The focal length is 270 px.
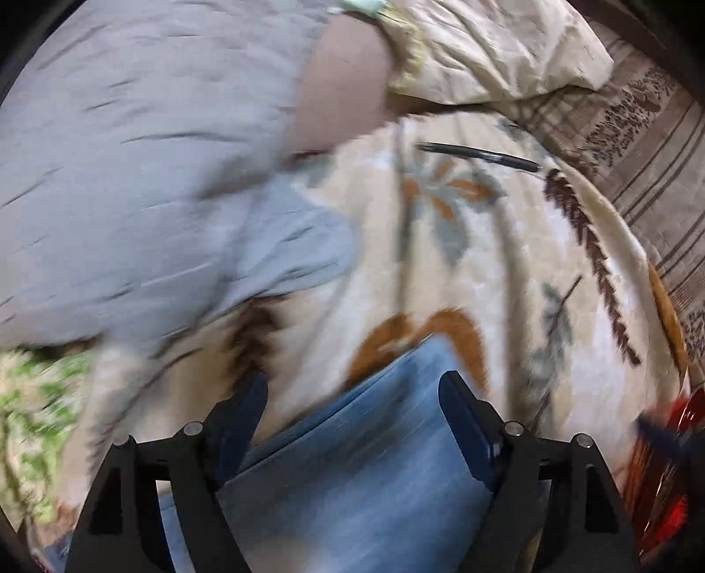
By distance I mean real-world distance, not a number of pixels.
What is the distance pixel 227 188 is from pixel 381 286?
4.83 inches

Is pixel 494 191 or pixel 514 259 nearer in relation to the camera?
pixel 514 259

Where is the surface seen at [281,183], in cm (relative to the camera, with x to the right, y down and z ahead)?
(-6.4, -11.0, 22.6)

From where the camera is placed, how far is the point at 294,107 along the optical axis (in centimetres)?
18.6

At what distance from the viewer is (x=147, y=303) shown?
5.44 inches

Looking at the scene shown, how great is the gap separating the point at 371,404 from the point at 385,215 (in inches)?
5.70

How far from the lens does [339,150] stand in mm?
264

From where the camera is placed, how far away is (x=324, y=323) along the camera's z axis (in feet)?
0.58

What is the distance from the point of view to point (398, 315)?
17.8 cm

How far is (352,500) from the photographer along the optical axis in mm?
128

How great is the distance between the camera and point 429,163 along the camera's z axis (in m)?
0.24

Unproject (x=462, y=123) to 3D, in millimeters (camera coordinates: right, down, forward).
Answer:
(141, -228, 266)

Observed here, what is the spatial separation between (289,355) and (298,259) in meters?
0.07

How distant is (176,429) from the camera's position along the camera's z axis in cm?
15.3

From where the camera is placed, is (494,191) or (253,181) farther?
(494,191)

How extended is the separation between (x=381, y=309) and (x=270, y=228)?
0.11m
